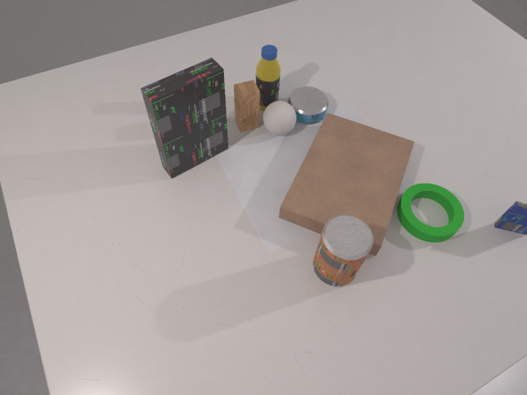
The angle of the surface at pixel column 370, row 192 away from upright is 90°.
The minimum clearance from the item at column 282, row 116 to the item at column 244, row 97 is 0.8 cm.
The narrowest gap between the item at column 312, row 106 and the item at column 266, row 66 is 2.1 cm.
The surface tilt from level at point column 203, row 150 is 90°.
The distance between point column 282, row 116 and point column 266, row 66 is 10.2 cm.
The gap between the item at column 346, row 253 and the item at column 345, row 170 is 1.0 cm.
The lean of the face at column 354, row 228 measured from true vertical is 90°.
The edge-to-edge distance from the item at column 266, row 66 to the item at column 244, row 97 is 2.6 cm.
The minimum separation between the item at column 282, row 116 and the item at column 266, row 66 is 2.1 cm.
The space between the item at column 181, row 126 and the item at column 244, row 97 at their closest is 4.4 cm.
